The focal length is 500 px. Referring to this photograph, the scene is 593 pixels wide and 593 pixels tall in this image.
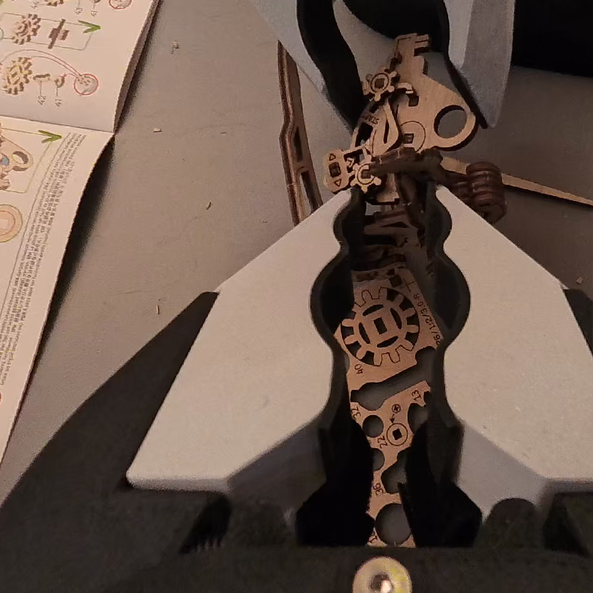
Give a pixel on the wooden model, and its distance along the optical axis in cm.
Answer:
[398,133], 14.3 cm

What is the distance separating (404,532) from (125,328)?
12.7 cm

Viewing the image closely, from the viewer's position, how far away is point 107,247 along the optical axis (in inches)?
8.57

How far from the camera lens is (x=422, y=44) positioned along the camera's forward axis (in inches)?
5.60

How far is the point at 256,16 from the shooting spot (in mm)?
230

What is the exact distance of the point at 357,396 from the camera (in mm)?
194

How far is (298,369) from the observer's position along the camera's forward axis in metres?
0.083

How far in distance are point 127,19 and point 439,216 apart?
7.59 inches

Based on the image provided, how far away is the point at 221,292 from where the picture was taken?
0.101 m

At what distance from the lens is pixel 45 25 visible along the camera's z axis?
0.236 metres

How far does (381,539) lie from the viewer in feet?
0.604

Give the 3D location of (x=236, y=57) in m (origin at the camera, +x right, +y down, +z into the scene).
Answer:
(-0.025, -0.110, 0.227)

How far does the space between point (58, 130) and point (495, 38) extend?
0.610ft

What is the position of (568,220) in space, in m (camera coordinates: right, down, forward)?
(0.117, -0.033, 0.194)
